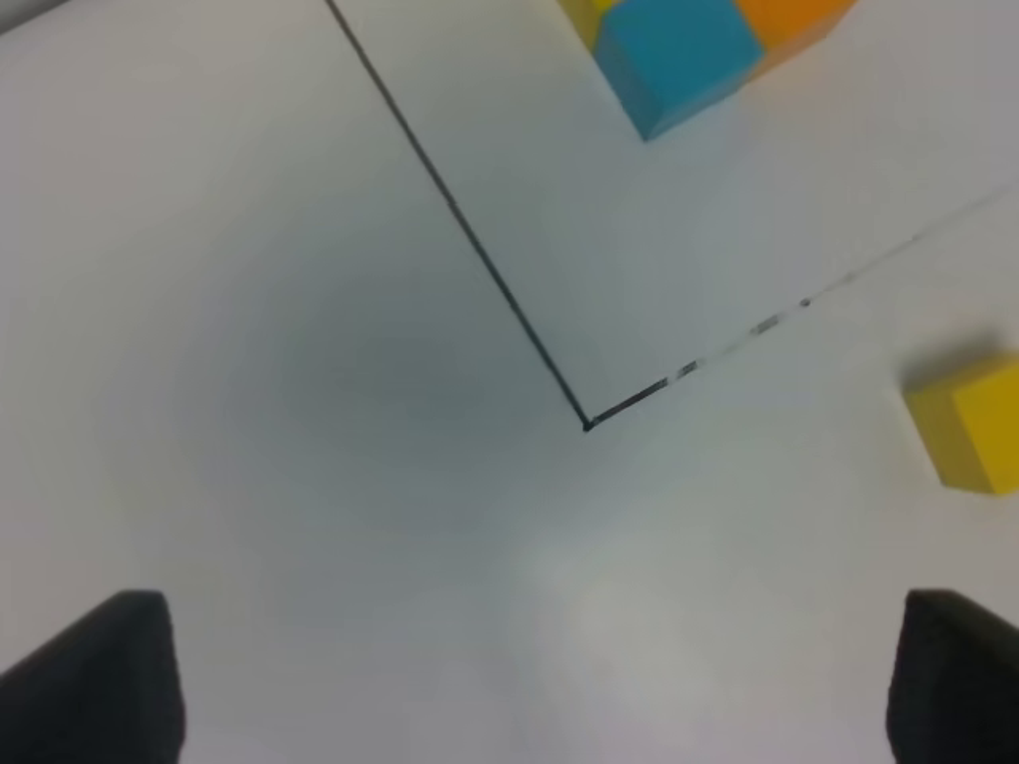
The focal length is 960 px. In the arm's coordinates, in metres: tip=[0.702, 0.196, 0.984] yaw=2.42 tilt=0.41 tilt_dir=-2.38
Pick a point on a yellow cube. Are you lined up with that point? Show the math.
Yellow cube: pixel (967, 413)
Going straight down, the gripper lands at: (501, 468)
Offset right in the image ~ 0.160 m
Offset up in the image ~ 0.021 m
Image right, in the arm's axes = (cos(yaw), sin(yaw)) = (cos(2.42), sin(2.42)) = (-0.751, 0.661)
Image up, in the arm's axes = (-sin(yaw), cos(yaw)) = (-0.661, -0.751)
Move = offset right * image right + offset up * image up = 0.160 * (-0.751, 0.661) + 0.021 * (-0.661, -0.751) = (-0.134, 0.090) m
New position = tip + move = (0.702, 0.196) + (-0.134, 0.090) = (0.568, 0.286) m
Distance to move = sqrt((-0.134)**2 + 0.090**2) = 0.161 m
Lined up (within 0.02 m)? 0.161 >= 0.02, so no
